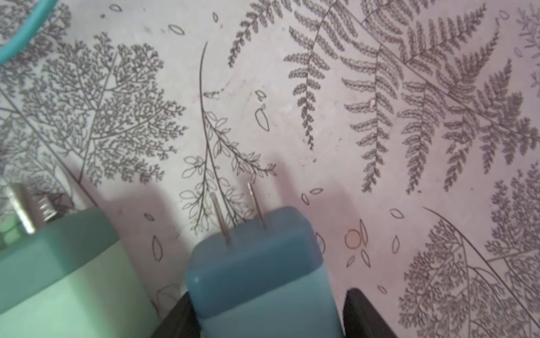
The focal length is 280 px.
Operator: Please determine whether point <482, 41> is closer to the camera than the blue plug at <253, 272>.
A. Yes
B. No
Robot: B. No
Operator: Please determine whether the green plug at <32, 295> is closer to the camera than point <480, 293>.
A. Yes
B. No
Robot: A. Yes
Operator: Please determine whether point <100, 336> is closer to the camera than point <380, 53>.
A. No
B. Yes
Robot: B. Yes
Operator: Please determine whether point <441, 192> is closer to the camera than point <28, 14>.
A. No
B. Yes
Robot: A. No
Operator: What is the depth value of point <318, 179>?
A. 5 cm
B. 3 cm
C. 1 cm
D. 11 cm
Robot: D. 11 cm
